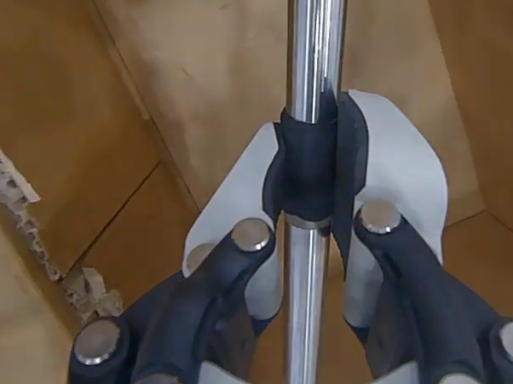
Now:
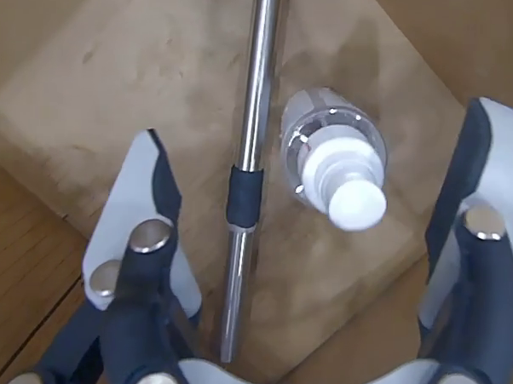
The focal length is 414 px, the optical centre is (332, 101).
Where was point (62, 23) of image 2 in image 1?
out of view
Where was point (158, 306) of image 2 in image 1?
on the gripper
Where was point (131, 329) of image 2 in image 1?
on the gripper
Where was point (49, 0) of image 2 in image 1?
out of view
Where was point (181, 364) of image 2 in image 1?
on the gripper
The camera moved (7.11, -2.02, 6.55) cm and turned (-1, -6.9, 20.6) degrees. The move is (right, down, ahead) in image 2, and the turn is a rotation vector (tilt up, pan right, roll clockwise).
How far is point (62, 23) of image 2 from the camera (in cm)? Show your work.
In image 1: out of view, so can't triangulate
Depth: about 21.2 cm
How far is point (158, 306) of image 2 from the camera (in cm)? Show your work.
In image 1: it moves with the camera, so can't triangulate
Depth: about 7.1 cm
